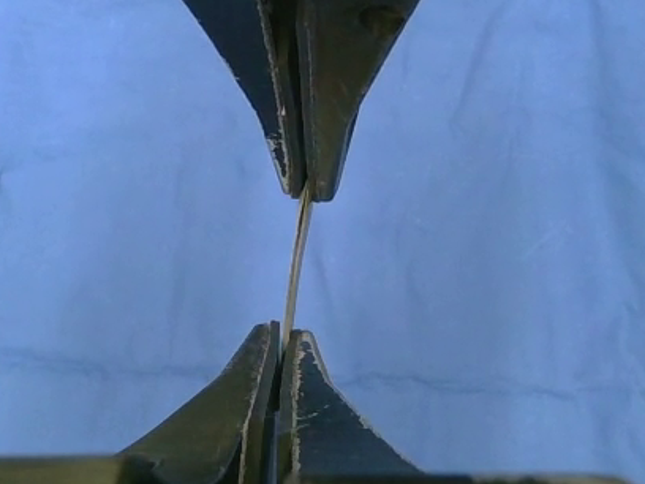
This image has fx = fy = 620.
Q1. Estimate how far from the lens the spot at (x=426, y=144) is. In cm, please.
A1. 36.4

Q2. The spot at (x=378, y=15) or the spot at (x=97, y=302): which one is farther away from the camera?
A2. spot at (x=97, y=302)

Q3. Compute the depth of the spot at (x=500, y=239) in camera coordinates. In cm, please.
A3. 34.0

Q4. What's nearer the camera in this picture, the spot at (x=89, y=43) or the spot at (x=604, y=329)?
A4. spot at (x=604, y=329)

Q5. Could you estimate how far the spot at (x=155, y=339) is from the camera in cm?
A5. 32.5

